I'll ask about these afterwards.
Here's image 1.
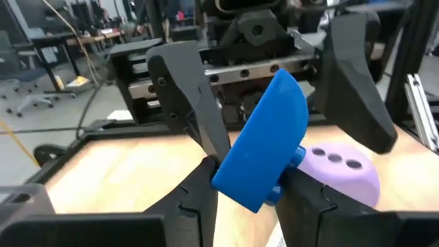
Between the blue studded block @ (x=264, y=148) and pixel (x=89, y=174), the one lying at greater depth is pixel (x=89, y=174).
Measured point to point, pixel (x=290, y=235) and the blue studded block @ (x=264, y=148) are 0.033 metres apart.
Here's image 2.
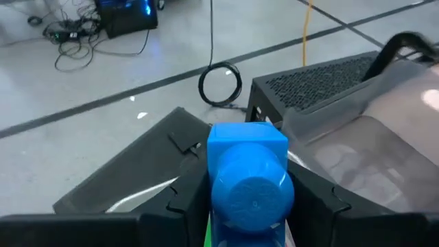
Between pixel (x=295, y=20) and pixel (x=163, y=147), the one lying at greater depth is pixel (x=295, y=20).
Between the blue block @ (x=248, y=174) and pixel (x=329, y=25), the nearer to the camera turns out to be the blue block @ (x=248, y=174).
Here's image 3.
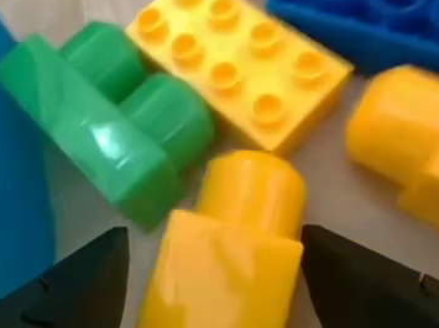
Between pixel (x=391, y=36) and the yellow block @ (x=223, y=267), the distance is 0.074 metres.
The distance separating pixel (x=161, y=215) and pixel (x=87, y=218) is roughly 0.028 metres.
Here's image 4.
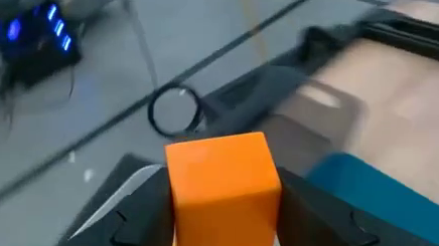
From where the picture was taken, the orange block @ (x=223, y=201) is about 0.090 metres away.
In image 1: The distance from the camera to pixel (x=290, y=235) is 0.080 metres.
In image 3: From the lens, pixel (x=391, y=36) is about 0.109 metres away.
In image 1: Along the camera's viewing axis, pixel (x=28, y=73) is 3.512 metres out.
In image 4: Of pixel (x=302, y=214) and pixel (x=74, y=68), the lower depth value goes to pixel (x=302, y=214).
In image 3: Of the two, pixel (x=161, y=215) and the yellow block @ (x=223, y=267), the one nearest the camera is the yellow block @ (x=223, y=267).
